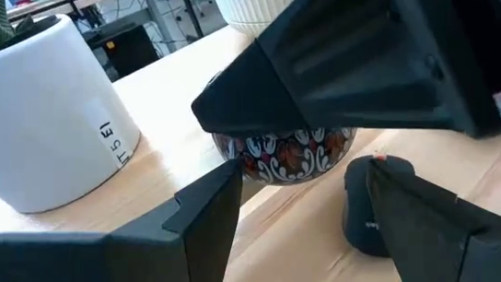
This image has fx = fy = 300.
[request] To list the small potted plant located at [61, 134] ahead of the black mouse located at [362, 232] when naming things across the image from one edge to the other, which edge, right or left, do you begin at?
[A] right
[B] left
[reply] [B] left
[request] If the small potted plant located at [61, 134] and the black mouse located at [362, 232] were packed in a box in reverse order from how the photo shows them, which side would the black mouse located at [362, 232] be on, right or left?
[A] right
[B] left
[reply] [B] left
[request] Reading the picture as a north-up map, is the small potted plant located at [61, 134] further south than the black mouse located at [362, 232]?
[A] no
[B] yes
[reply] [A] no
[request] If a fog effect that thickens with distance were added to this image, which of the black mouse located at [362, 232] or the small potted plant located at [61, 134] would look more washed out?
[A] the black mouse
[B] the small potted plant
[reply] [A] the black mouse
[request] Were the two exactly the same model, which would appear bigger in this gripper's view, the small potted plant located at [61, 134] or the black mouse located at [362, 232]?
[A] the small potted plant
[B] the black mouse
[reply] [A] the small potted plant
